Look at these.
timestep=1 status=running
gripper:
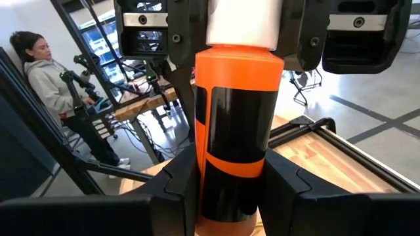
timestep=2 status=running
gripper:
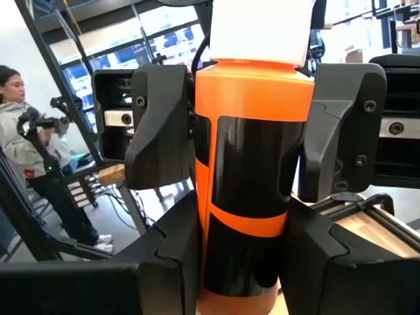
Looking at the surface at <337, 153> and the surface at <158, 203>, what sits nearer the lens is the surface at <337, 153>.
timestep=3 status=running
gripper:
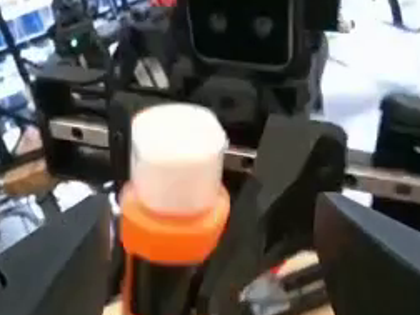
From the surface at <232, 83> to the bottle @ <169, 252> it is 0.10 meters.
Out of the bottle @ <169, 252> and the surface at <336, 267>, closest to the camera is the surface at <336, 267>.
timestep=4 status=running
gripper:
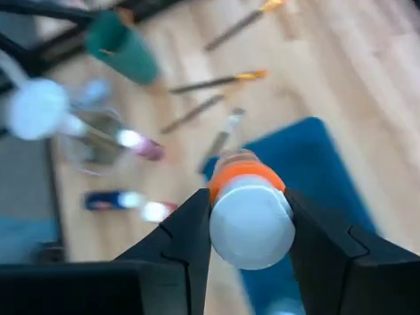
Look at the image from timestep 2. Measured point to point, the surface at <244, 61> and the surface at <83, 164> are 1.95 meters apart.
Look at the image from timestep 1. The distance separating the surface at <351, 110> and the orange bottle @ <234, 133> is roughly 2.47 meters.
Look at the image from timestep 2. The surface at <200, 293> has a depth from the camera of 0.09 meters.
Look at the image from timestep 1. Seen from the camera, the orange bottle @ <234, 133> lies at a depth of 0.07 meters.
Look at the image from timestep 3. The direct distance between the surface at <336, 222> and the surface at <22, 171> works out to 1.77 meters.
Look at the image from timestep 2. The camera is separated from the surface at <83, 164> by 1.84 meters.
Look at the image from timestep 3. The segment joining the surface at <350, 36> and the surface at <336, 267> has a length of 5.19 meters.
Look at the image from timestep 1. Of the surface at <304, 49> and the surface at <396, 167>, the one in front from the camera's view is the surface at <304, 49>.
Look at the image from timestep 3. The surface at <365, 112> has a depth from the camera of 3.37 meters.
